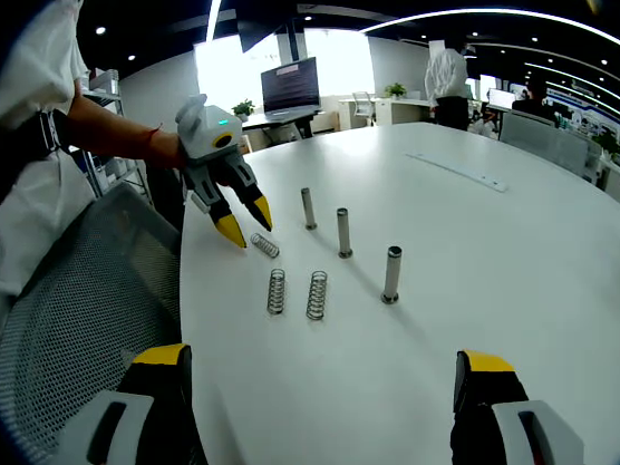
[INFO] depth reading for the spot at (236, 69): 3295 millimeters
[INFO] depth difference (the spot at (465, 85) farther than the spot at (270, 273)): 1056 millimeters
[INFO] the spot at (412, 376) depth from viewpoint: 142 millimeters
[INFO] camera-to-spot at (360, 110) distance: 3983 millimeters
[INFO] camera-to-spot at (366, 317) distance: 198 millimeters
[INFO] lens-to-spot at (248, 254) distance: 302 millimeters
